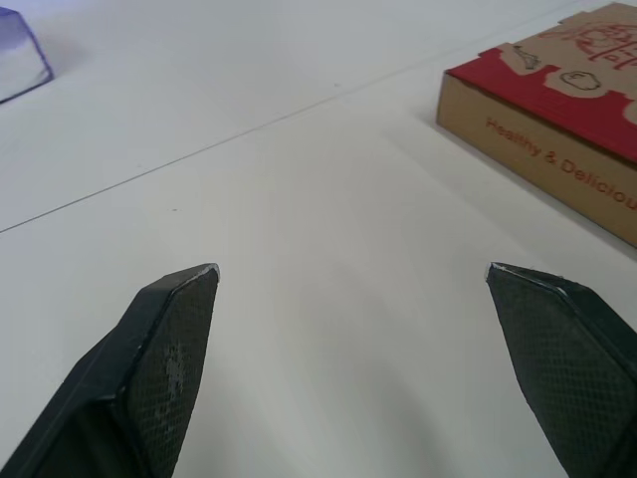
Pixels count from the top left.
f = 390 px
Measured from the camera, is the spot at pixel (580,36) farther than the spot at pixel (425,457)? yes
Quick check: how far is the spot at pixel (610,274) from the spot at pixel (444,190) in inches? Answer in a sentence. The direct distance between the spot at pixel (610,274) and the spot at pixel (444,190) works out to 3.8 inches.
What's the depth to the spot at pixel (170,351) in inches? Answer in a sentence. In this image, the depth of the spot at pixel (170,351) is roughly 2.7 inches.
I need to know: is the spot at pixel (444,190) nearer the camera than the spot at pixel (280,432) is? no
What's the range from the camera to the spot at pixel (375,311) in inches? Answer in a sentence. The estimated depth of the spot at pixel (375,311) from the camera is 6.8 inches.
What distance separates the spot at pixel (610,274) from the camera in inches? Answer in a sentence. As far as I can tell, the spot at pixel (610,274) is 7.6 inches from the camera.
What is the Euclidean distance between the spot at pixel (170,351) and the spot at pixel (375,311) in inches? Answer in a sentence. Between the spot at pixel (170,351) and the spot at pixel (375,311), the distance is 4.6 inches.
